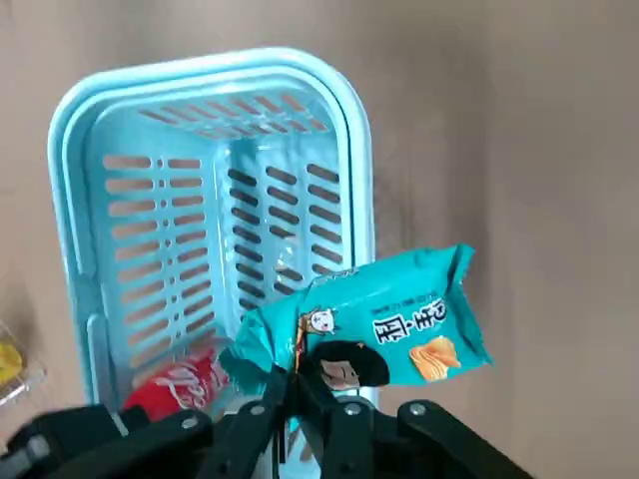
[request] Is it more than 20 cm from the camera to the cola @ [185, 383]? (Y/N)
[reply] Y
[request] Which of the teal chips bag @ [369, 324] or the surface at [237, 24] is the shorter distance from the camera?
[reply] teal chips bag @ [369, 324]
[request] I want to know how far the surface at [195, 454] is from the camera. Give it in centimetres. No need to be exact. Digits only.
[reply] 10
[request] What's the depth of the surface at [242, 374] in this frame in centimetres? No need to be exact. Digits only.
[reply] 15
